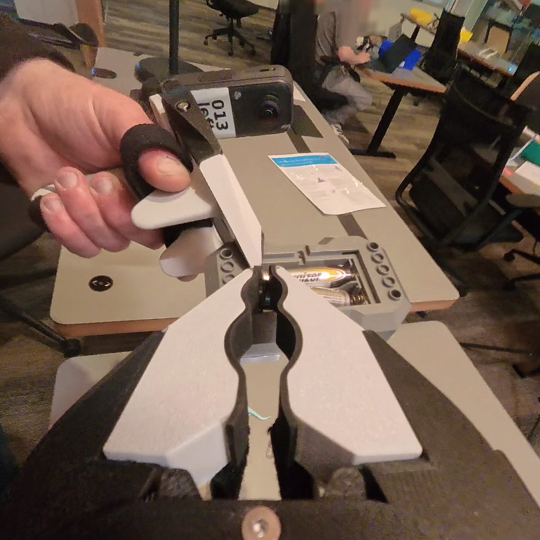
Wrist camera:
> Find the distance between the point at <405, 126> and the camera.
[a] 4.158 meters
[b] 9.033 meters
a
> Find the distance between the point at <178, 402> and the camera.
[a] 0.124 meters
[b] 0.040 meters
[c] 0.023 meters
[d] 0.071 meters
d
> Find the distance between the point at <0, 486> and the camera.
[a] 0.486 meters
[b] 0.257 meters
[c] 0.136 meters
a
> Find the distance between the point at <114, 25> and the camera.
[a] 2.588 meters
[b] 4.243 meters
b
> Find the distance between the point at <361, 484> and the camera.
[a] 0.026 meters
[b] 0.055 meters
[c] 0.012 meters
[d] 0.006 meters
b
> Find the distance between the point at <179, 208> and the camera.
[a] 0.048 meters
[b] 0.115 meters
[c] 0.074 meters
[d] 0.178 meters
d
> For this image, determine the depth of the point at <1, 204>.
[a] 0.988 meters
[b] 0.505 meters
a
